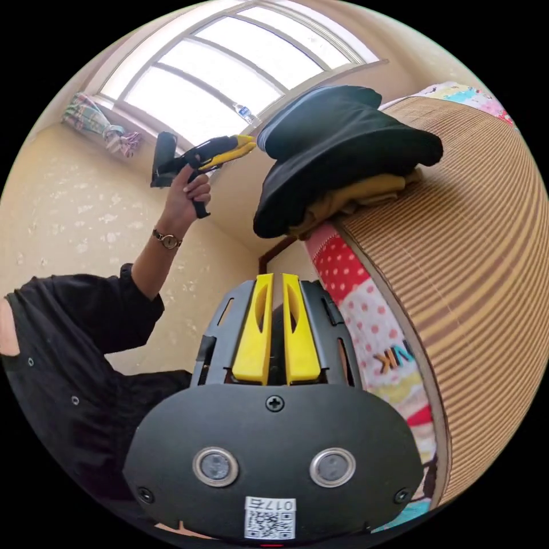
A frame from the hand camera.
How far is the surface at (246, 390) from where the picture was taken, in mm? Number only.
48

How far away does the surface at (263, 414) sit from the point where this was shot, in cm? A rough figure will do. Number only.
4

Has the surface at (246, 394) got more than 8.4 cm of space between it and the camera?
no

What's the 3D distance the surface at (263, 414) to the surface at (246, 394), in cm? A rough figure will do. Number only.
1

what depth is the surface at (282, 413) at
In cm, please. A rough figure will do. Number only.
4

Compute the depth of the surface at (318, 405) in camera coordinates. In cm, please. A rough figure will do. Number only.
4

